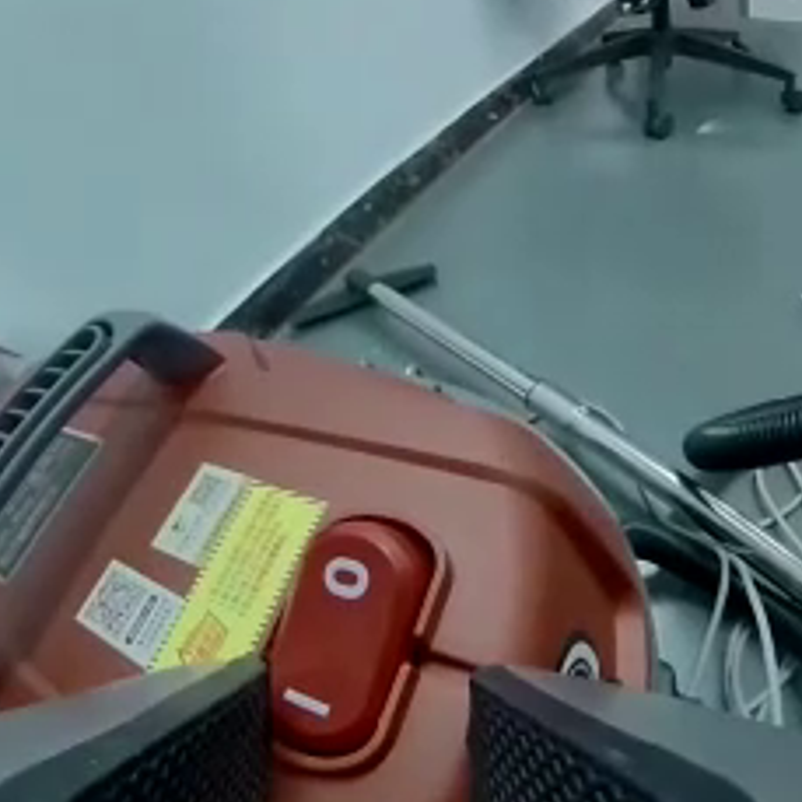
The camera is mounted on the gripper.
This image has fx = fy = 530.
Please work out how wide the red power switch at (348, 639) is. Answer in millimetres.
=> ~34 mm.
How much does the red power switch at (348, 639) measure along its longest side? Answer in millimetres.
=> ~59 mm.
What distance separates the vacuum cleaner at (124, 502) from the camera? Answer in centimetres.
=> ~15.1 cm.
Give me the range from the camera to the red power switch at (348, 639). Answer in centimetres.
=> ~12.3 cm.
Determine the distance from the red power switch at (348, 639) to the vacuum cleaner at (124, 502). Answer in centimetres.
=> ~8.0 cm.
